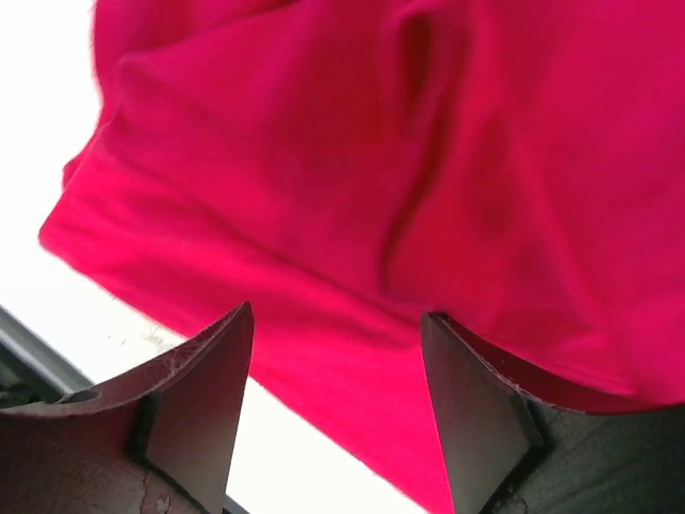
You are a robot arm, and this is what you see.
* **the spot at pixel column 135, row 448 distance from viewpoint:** 2.6 inches
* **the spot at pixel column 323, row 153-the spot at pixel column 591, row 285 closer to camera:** the spot at pixel column 591, row 285
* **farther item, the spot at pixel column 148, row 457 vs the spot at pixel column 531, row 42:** the spot at pixel column 531, row 42
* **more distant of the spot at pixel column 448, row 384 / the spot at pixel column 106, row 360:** the spot at pixel column 106, row 360
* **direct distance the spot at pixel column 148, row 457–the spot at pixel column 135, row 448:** 0.2 inches
